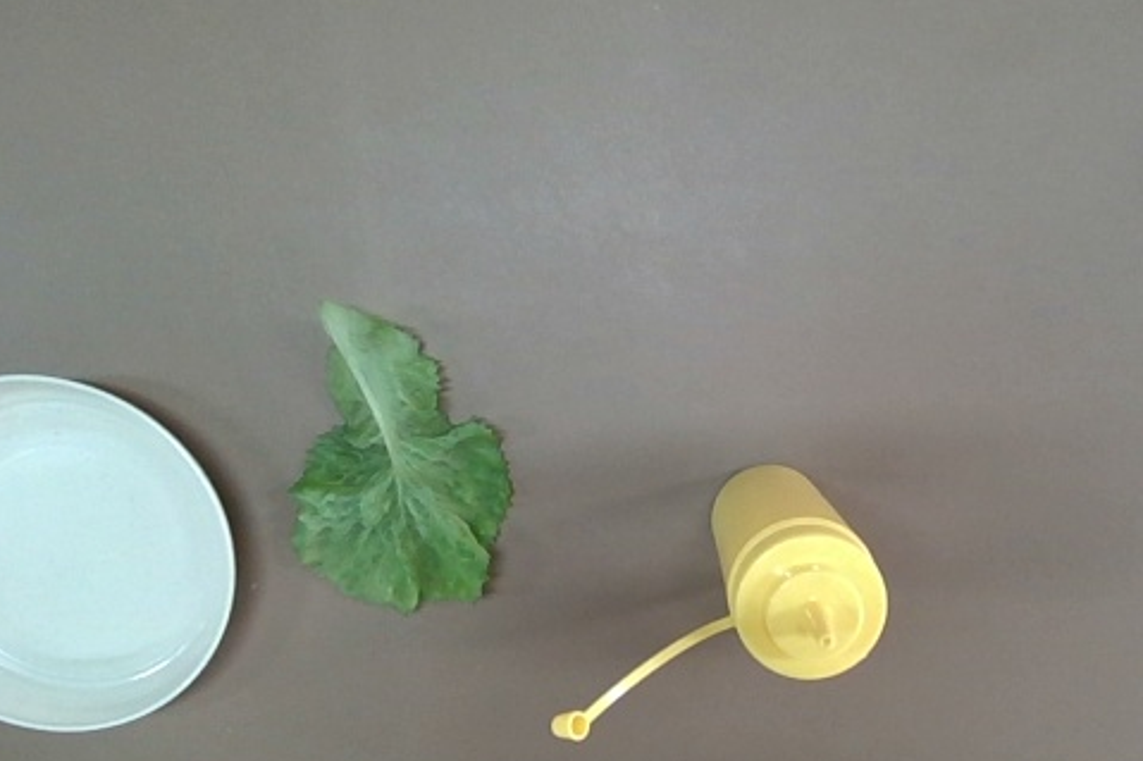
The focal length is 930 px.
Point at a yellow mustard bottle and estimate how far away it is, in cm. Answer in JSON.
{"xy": [802, 571], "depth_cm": 36.0}
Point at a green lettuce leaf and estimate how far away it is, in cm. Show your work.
Pixel: (402, 473)
Opposite edges: (383, 604), (424, 352)
Apparent size = √((424 - 383)² + (604 - 352)²) = 255 px
Real size ≈ 14.3 cm
Distance from the camera = focal length · real size / apparent size = 930 · 14.3 / 255 = 52.2 cm
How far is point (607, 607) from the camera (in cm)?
53.8
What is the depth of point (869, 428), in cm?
52.2
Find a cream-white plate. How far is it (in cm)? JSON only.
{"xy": [65, 547], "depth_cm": 51.4}
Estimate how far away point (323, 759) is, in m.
0.551
